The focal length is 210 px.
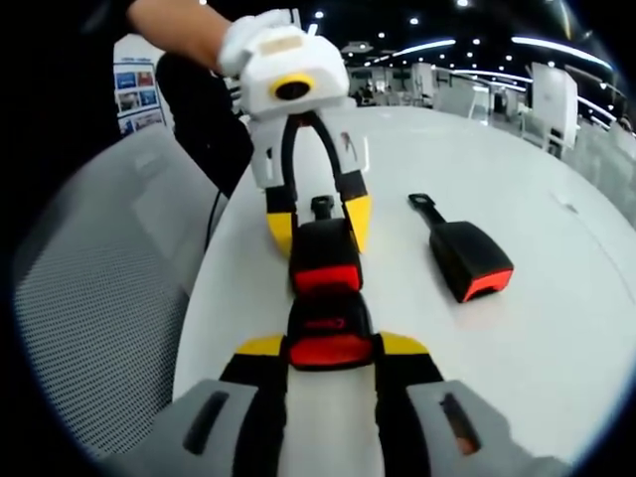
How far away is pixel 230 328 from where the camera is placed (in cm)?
14.2

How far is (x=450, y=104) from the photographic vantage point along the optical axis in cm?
104.1

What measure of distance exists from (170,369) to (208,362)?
58mm

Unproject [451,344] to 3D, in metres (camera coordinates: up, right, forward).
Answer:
(-0.066, 0.083, 0.108)

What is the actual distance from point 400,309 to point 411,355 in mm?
61

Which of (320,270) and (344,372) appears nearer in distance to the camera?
(344,372)

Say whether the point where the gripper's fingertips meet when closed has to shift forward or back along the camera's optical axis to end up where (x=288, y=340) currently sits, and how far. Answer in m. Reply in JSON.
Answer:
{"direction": "back", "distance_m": 0.018}

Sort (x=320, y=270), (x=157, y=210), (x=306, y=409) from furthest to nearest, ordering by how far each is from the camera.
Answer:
1. (x=157, y=210)
2. (x=320, y=270)
3. (x=306, y=409)

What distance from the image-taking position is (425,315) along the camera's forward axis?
0.421 ft

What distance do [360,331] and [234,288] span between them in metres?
0.12

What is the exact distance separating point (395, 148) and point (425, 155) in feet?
0.25

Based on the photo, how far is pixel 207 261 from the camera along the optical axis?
8.16 inches

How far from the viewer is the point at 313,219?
0.777 ft

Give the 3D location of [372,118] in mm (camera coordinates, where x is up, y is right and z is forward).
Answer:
(543, 206, 784)

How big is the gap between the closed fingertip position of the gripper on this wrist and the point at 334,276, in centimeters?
4.1

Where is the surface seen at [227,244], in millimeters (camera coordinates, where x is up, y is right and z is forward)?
(-2, -113, 225)

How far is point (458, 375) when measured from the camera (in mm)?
90

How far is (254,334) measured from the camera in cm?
13.6

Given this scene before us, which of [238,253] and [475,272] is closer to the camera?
[475,272]

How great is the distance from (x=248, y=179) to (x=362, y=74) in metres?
6.13

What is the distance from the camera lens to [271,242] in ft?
0.71

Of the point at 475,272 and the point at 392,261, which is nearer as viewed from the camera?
the point at 475,272

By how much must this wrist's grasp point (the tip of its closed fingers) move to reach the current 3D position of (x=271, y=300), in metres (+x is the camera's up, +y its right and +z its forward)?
(0.016, -0.046, 0.033)

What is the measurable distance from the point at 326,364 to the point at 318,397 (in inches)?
0.98

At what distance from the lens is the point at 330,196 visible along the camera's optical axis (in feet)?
0.86

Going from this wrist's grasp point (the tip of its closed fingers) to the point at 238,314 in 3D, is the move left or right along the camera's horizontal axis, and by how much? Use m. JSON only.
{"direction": "left", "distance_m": 0.073}

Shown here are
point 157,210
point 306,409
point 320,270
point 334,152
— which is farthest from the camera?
point 157,210
